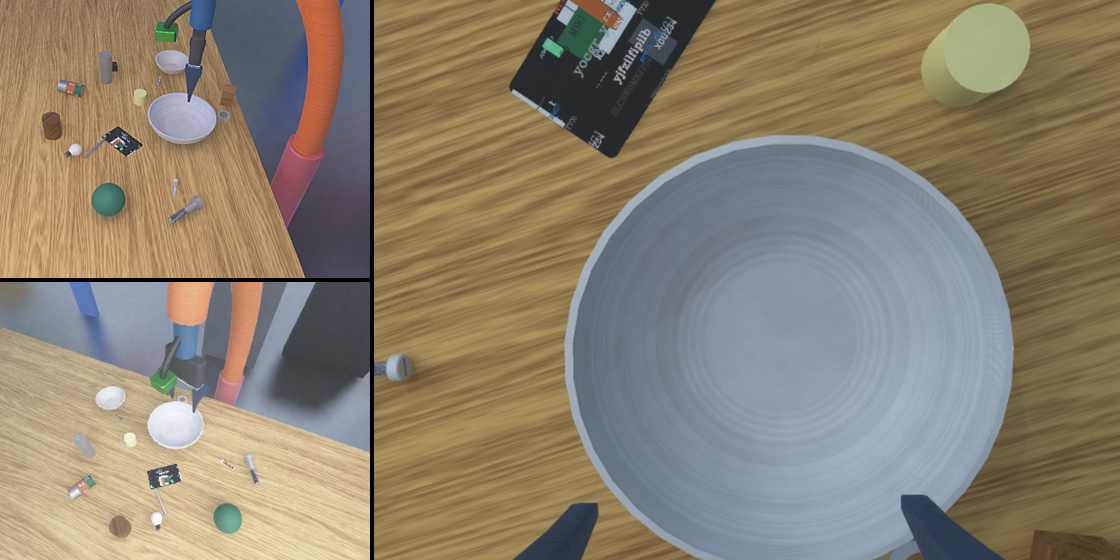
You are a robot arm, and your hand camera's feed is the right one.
Are your fingers closer to the cylinder located at (975, 55) or the bowl located at (788, 351)?
bowl

